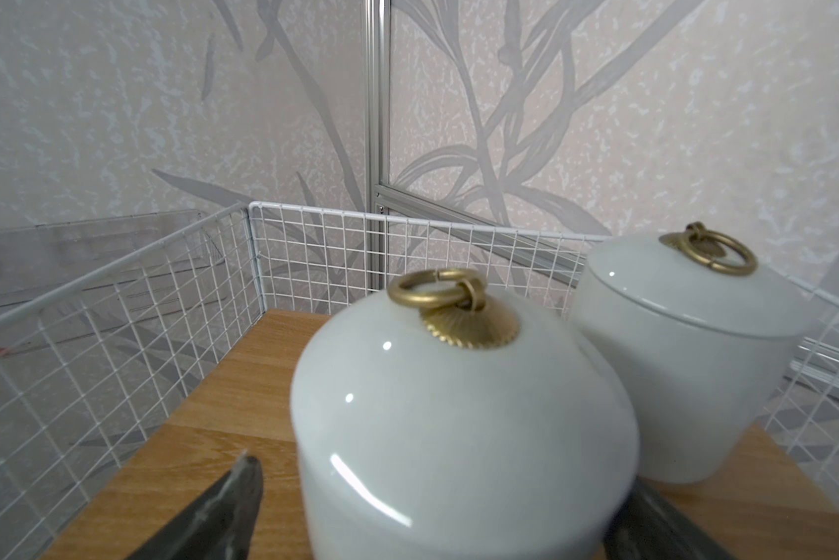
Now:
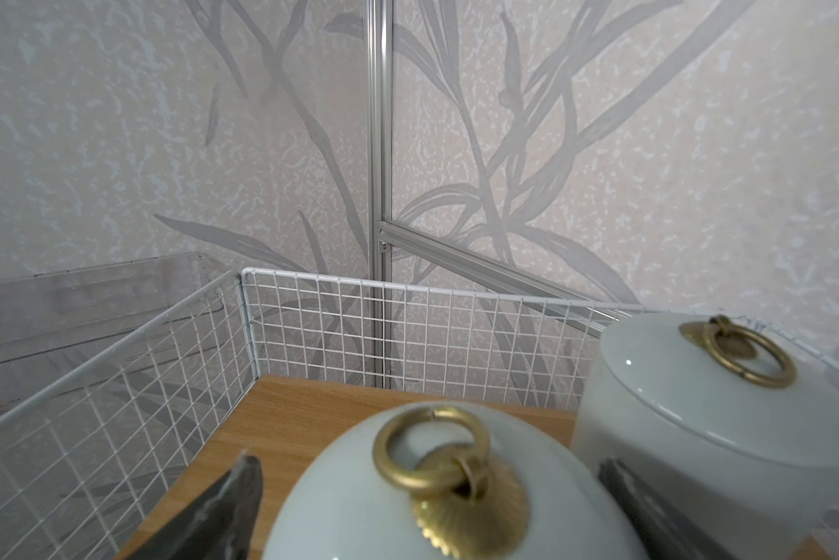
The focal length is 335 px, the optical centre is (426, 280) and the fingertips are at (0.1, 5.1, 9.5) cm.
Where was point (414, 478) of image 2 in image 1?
[425, 296]
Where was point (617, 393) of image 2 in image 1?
[605, 297]
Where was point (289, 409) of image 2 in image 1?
[297, 336]
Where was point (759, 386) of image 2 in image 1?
[724, 274]
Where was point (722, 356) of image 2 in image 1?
[694, 253]
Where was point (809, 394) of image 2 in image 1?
[767, 282]
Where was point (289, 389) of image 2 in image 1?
[296, 321]
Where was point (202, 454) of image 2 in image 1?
[216, 370]
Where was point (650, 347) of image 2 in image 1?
[634, 256]
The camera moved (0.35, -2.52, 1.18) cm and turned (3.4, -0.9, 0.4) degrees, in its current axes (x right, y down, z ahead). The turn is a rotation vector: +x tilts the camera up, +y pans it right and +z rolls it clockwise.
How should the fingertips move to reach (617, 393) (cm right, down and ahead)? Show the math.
Match in image 1: (605, 297)
Lens distortion: small, but non-square pixels can throw off triangulation
Depth ≈ 12.0 cm
Right of the camera ≈ 6.8 cm
Down from the camera ≈ 3.8 cm
Offset = (right, down, depth) - fingertips = (6.8, 3.8, 12.0) - (0.1, 5.1, 9.5) = (6.7, -1.3, 2.5) cm
Between the fingers? no
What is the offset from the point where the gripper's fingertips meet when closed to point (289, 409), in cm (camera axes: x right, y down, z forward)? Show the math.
Match in image 1: (297, 336)
Lens distortion: small, but non-square pixels can throw off triangulation
Depth ≈ 19.6 cm
Right of the camera ≈ -8.0 cm
Down from the camera ≈ 7.0 cm
Offset = (right, down, depth) - fingertips = (-8.0, 7.0, 19.6) - (0.1, 5.1, 9.5) = (-8.1, 1.9, 10.1) cm
Between the fingers? no
